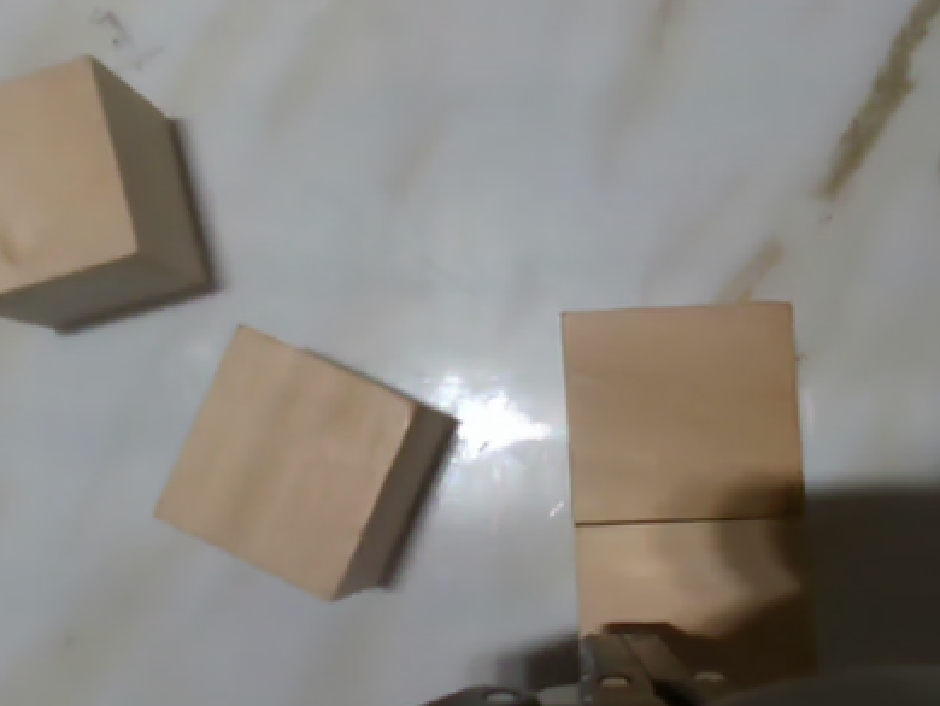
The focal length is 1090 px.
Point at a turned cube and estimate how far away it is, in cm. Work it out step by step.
Position in the image: (300, 461)
Opposite edges: (260, 567), (349, 369)
Span in pixels = √((349 - 260)² + (567 - 369)²) = 217 px
Actual span ≈ 5.0 cm
Distance = focal length · actual span / span in pixels = 1090 · 5.0 / 217 = 25.1 cm
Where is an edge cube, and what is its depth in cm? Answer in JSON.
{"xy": [44, 193], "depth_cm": 26.2}
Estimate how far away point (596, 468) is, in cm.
24.1
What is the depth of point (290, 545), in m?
0.250
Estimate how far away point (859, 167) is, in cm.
28.5
